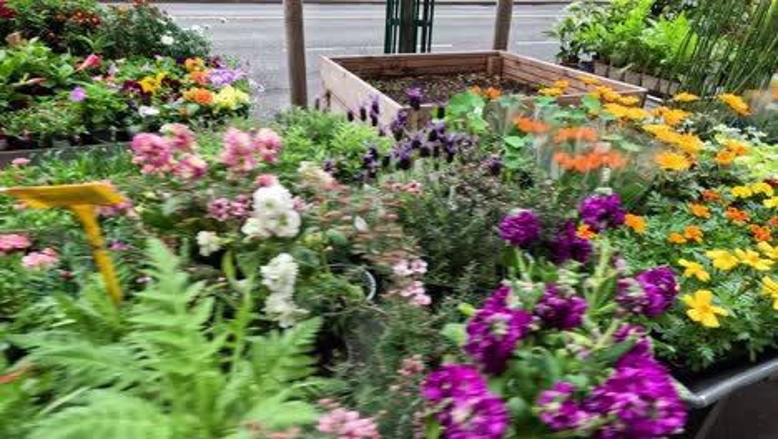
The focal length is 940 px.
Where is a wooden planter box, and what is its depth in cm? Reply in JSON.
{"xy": [438, 64], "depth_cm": 383.9}
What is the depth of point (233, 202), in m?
1.991
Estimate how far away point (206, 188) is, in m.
2.030
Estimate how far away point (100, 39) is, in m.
3.708
